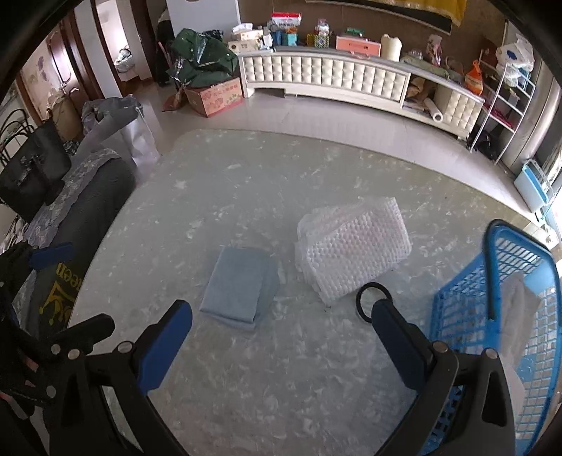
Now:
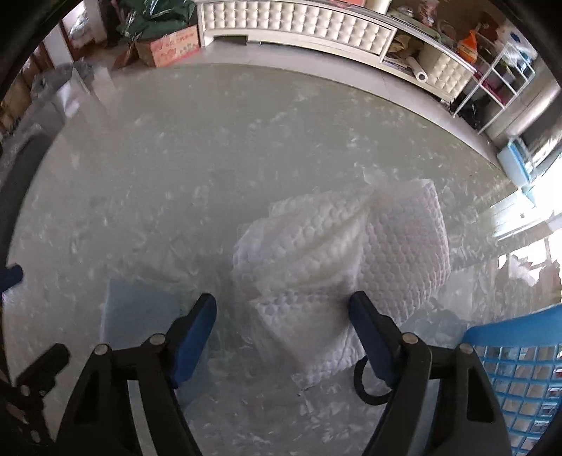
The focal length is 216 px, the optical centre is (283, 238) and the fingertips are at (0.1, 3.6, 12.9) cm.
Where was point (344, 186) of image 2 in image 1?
[348, 202]
